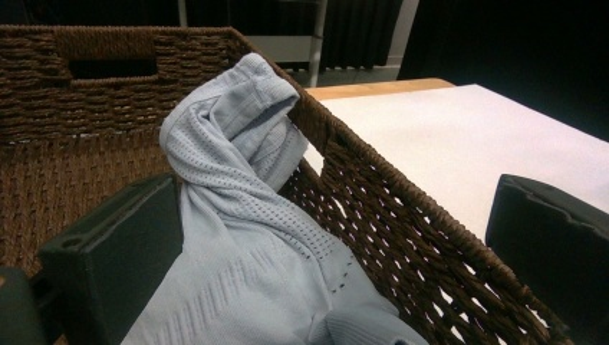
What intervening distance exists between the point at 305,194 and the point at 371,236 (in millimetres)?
82

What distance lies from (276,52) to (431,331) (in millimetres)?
1891

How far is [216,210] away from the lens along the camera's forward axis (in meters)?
0.199

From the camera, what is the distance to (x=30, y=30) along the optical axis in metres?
0.277

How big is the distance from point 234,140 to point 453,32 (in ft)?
4.324

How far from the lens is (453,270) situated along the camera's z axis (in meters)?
0.134

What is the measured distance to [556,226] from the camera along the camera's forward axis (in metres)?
0.067

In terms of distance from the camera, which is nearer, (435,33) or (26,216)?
(26,216)

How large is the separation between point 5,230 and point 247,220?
0.662 feet

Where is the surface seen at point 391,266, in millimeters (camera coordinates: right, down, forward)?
(48, 51, 171)

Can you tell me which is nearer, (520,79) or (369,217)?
(369,217)

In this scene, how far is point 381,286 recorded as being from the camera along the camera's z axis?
183mm

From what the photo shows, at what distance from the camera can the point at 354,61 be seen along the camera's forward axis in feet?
7.936

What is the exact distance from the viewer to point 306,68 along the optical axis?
2.260 metres

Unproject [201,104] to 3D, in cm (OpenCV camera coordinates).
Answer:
(-7.0, -4.7, 21.1)

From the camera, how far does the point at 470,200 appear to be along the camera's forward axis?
0.343 meters

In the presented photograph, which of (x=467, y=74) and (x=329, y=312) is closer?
(x=329, y=312)

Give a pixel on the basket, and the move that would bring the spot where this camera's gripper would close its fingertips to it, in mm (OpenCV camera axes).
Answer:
(94, 122), offset (-241, -63, 227)
